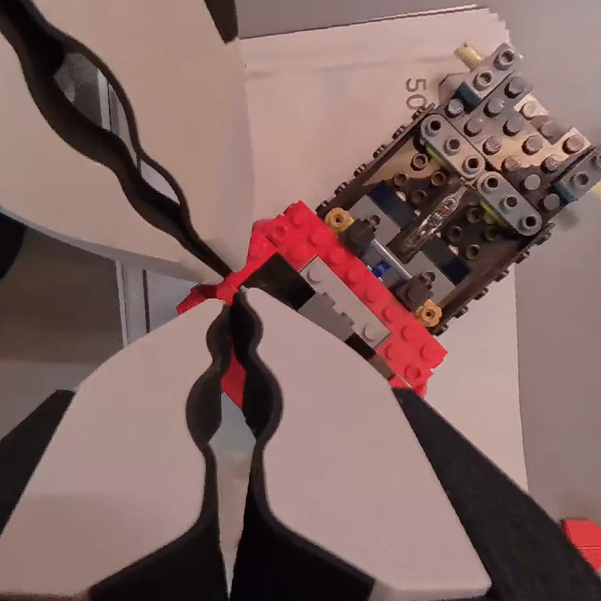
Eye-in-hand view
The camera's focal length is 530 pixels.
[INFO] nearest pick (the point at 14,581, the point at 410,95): the point at 14,581
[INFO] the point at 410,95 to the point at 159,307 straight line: 4.2 inches
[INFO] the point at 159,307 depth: 7.1 inches
